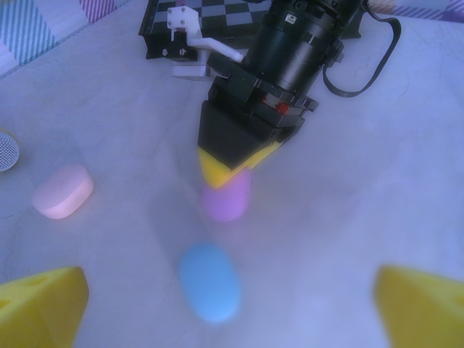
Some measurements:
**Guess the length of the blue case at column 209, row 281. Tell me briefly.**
About 61 mm, I think.

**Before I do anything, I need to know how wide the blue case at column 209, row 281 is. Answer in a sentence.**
It's about 40 mm across.

